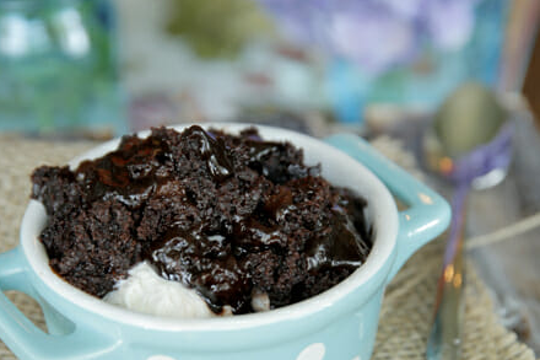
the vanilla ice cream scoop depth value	37 cm
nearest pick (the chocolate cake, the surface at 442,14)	the chocolate cake
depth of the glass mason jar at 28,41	53 cm
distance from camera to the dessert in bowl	36 cm
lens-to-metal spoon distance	51 cm
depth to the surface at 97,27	55 cm
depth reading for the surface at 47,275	38 cm
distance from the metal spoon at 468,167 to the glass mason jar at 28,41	17 cm
